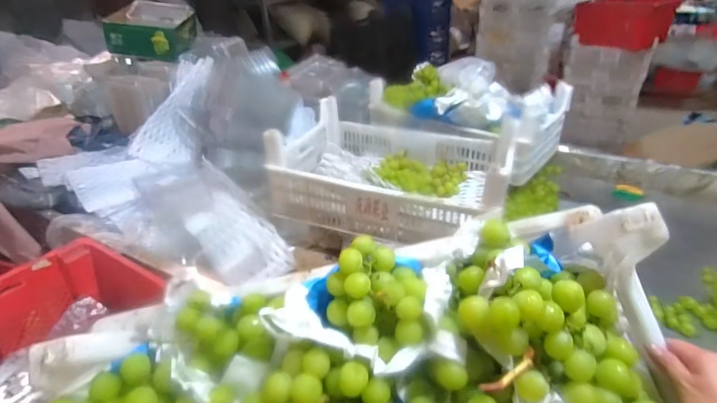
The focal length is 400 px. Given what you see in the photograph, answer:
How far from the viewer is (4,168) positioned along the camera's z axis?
44.31 inches

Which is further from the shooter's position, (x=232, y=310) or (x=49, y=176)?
(x=49, y=176)

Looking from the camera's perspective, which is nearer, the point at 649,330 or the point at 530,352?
the point at 530,352

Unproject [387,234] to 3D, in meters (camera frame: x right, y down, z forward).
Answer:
(0.070, 0.081, 0.979)

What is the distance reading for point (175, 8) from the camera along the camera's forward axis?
1.713 meters

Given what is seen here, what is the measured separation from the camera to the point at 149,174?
1257 millimetres

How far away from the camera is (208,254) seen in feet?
3.326

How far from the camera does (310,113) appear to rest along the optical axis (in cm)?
139.3

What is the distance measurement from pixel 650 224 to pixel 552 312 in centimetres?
12.9

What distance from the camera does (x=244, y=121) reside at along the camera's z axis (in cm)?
117.7

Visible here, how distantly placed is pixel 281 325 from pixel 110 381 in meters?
0.176

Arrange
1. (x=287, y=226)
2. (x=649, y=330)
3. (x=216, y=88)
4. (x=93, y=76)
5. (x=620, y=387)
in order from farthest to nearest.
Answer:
(x=93, y=76), (x=216, y=88), (x=287, y=226), (x=649, y=330), (x=620, y=387)

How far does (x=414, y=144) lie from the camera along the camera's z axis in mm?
1210

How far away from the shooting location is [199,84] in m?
1.369

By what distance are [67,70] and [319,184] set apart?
124.4 cm

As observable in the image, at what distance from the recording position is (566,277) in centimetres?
43.5

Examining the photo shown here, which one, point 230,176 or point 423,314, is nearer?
point 423,314

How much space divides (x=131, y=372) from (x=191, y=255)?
653mm

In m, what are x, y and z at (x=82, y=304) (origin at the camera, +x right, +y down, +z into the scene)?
(-0.711, 0.264, 1.035)

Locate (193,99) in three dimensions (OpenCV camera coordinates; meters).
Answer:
(-0.556, -0.341, 1.354)

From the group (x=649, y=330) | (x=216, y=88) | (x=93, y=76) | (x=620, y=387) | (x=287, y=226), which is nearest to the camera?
(x=620, y=387)

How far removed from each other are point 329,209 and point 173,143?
2.117ft

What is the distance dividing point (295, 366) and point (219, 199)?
0.834 meters
